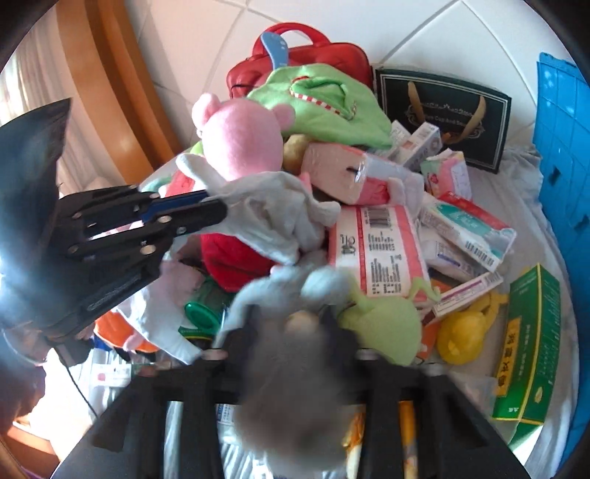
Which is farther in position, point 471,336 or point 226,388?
point 471,336

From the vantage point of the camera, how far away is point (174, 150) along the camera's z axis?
74.8 cm

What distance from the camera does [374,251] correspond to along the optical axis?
0.176 metres

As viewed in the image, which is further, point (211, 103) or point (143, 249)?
point (211, 103)

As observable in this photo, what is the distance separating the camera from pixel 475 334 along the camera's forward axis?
0.417 ft

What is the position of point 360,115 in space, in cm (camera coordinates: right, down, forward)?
(9.2, -17.7, 24.9)

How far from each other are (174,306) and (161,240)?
111mm

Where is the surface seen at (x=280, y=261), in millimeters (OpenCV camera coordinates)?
(-8, 8, 185)

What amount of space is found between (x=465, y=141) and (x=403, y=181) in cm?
27.9

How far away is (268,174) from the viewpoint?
0.530ft

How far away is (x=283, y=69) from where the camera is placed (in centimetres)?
27.6

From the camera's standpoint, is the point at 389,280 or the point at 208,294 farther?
the point at 208,294

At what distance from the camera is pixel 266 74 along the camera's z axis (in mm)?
326

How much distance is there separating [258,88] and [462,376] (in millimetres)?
419

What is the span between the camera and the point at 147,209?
13.0 cm

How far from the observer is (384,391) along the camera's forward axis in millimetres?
60

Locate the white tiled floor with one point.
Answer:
(435,41)

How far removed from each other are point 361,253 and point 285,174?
8.7cm
